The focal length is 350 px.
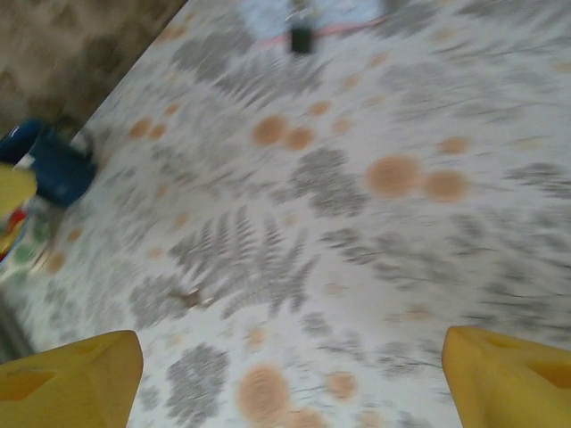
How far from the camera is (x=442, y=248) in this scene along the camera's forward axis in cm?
24.4

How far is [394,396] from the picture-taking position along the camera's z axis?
8.42 inches

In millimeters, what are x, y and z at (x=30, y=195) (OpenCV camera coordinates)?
(-159, -11, 212)

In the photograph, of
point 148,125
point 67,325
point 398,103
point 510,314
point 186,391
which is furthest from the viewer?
point 148,125

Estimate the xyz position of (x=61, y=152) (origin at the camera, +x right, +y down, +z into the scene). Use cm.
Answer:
(-27.8, -7.5, 42.2)

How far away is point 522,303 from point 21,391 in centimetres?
24.1

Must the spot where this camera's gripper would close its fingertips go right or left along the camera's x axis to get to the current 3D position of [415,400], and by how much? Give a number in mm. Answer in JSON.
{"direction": "right", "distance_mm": 76}

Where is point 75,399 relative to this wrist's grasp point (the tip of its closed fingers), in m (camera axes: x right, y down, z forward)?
(-0.042, 0.000, -0.026)

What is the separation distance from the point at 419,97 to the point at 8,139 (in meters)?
0.49

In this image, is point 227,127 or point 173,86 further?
point 173,86

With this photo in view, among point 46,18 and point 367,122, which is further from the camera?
point 46,18

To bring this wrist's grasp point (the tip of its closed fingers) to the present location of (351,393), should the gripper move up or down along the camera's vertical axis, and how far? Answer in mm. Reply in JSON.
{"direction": "down", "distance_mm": 81}

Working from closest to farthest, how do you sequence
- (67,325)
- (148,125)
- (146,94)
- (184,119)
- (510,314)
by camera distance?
(510,314), (67,325), (184,119), (148,125), (146,94)

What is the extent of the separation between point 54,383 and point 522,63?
0.36 m

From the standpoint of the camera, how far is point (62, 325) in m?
0.36

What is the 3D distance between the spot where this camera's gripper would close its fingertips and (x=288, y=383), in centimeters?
17.2

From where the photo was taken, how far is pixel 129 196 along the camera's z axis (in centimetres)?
41.8

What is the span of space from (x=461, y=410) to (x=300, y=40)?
1.302 feet

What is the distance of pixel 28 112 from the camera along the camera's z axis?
0.56m

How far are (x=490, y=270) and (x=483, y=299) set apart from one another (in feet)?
0.07

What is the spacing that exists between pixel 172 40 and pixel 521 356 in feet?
2.07

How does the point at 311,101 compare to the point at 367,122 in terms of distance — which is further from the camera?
the point at 311,101

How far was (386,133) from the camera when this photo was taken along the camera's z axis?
30.8cm

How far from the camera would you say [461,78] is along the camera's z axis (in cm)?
30.3

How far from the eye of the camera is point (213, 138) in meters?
0.40

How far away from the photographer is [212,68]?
0.48m

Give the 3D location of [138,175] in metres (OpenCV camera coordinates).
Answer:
(-0.186, -0.048, 0.431)
